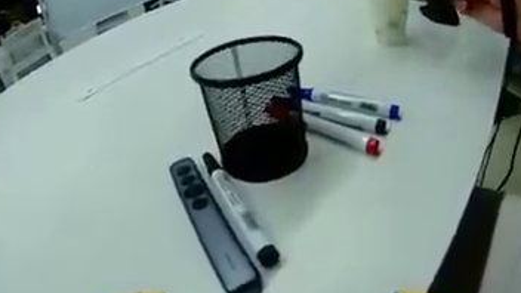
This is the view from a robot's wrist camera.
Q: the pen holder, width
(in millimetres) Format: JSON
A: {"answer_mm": 70}
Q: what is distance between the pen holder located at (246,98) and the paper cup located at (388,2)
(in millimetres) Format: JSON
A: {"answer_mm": 329}
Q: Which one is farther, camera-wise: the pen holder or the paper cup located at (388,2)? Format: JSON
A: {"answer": "paper cup"}
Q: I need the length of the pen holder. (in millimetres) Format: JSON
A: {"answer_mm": 128}
